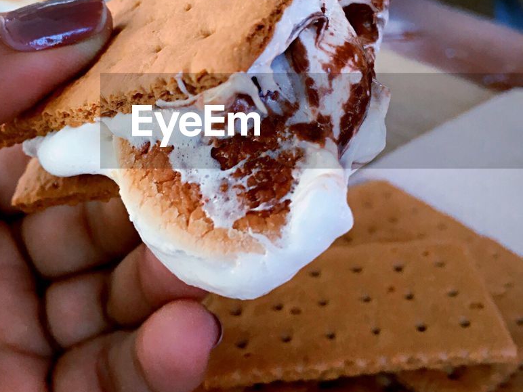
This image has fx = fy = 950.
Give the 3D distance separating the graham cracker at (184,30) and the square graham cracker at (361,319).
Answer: 8.3 cm
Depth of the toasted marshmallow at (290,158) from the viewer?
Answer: 15.5 cm
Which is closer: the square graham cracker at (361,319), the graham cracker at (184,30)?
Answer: the graham cracker
